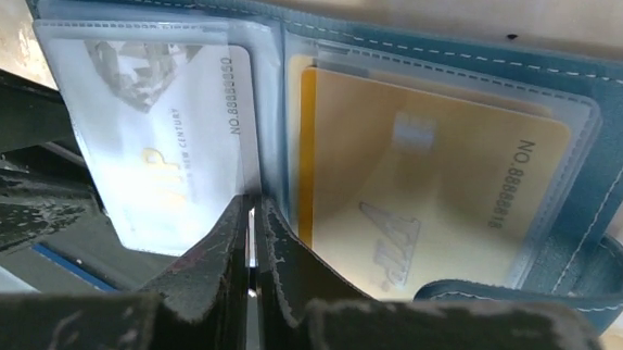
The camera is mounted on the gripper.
Is the gold credit card or the card holder at (582, 275) nearer my end effector? Answer in JSON.
=> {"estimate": "gold credit card"}
